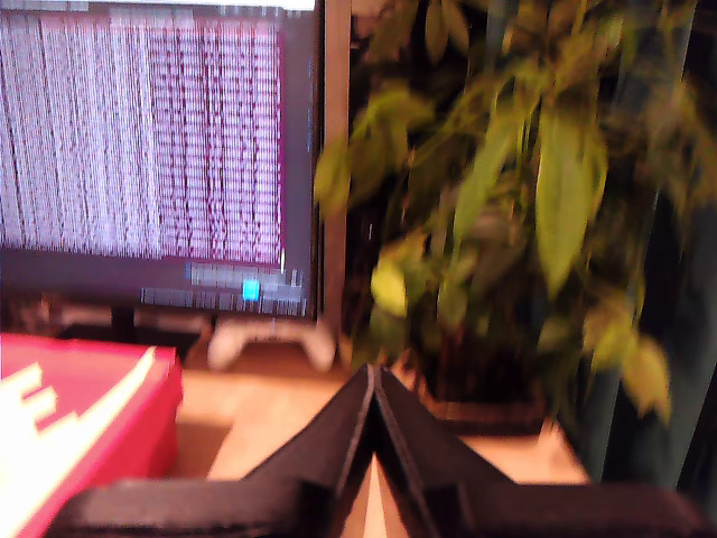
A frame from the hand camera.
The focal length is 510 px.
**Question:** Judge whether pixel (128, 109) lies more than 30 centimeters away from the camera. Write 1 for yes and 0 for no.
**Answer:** 1

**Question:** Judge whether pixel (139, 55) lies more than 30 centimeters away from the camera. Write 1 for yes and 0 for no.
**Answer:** 1

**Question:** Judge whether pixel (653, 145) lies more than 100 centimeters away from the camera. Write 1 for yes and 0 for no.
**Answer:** 0

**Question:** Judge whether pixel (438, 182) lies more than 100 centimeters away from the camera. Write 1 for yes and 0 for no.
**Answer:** 0

